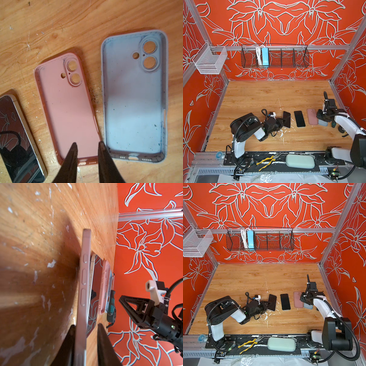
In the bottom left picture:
For alignment with the phone seen at (84, 278), how should the TCP move sideways and vertically in the tool frame?
A. 0.000 m to the right and 0.046 m down B. 0.000 m to the right and 0.046 m up
Answer: B
How far should the end effector advance along its axis to be level with the phone seen at (84, 278)?
Answer: 0.010 m
